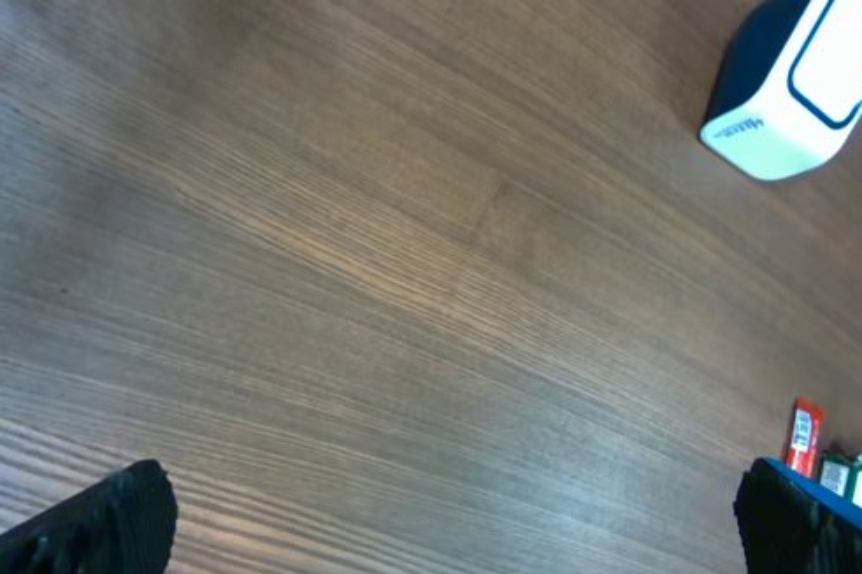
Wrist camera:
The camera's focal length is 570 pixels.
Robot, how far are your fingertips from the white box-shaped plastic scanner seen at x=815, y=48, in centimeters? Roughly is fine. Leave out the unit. 41
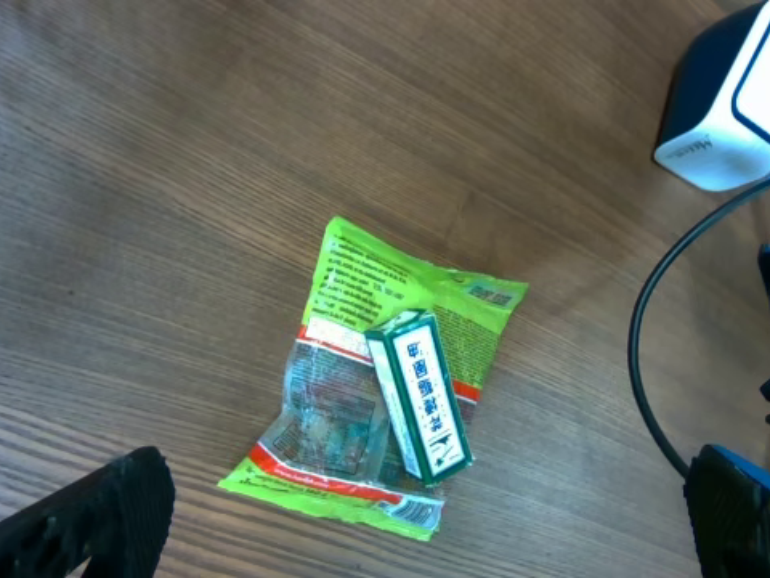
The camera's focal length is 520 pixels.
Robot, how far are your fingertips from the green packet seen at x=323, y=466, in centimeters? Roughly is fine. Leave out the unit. 20
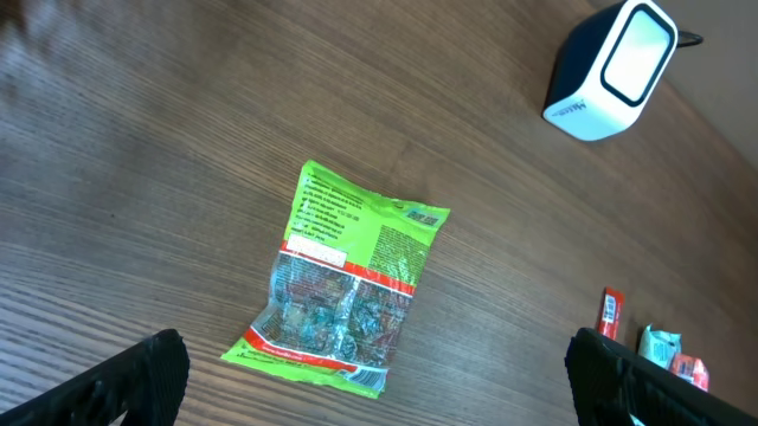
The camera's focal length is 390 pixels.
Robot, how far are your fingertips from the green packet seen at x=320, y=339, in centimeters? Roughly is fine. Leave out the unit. 21
